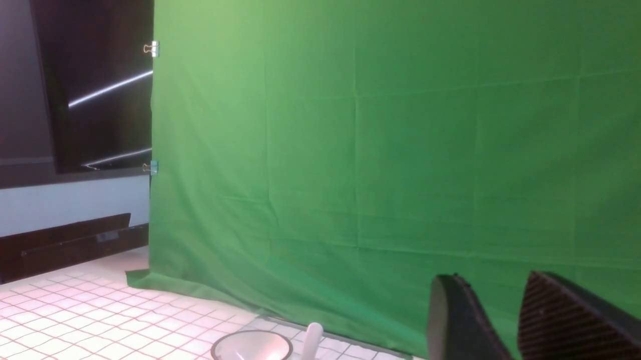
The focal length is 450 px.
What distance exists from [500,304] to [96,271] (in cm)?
94.3

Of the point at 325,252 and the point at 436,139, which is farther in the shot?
the point at 325,252

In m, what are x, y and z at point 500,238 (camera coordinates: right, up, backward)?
(0.255, -0.075, -0.680)

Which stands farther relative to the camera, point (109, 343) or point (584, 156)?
point (109, 343)

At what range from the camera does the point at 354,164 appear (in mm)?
782

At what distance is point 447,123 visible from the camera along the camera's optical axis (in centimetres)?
70.3

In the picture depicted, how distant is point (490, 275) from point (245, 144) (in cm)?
50.5

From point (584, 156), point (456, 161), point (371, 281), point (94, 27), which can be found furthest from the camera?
point (94, 27)

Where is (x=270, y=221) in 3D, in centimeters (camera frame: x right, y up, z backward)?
(-11.5, -6.4, -87.3)

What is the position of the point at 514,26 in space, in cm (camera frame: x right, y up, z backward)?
(26.2, 23.0, -64.9)

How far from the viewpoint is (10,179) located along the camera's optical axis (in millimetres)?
1215

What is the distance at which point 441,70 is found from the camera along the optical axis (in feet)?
2.30

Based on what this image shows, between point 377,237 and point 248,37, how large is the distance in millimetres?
451

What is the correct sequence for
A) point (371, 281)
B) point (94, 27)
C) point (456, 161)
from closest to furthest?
1. point (456, 161)
2. point (371, 281)
3. point (94, 27)

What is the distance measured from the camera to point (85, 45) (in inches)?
50.09

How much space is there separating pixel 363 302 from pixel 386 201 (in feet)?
0.60

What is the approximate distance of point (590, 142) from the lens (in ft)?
2.03

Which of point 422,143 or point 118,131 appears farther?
point 118,131

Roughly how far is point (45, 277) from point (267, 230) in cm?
59.8

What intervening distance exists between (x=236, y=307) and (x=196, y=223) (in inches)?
7.66

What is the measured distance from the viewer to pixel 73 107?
131.9 cm

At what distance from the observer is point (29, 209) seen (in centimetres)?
129.1

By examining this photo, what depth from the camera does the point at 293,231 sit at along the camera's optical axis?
85.0 cm
